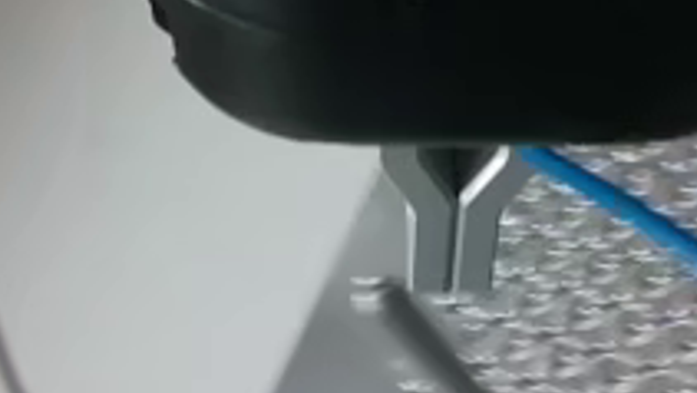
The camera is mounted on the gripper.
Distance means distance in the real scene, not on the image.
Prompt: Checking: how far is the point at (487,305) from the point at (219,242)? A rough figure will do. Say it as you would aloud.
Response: one hundred thirty-four millimetres

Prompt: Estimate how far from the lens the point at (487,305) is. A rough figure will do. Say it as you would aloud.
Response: three hundred ninety-five millimetres

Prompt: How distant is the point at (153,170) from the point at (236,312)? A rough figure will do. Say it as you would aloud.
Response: one hundred millimetres

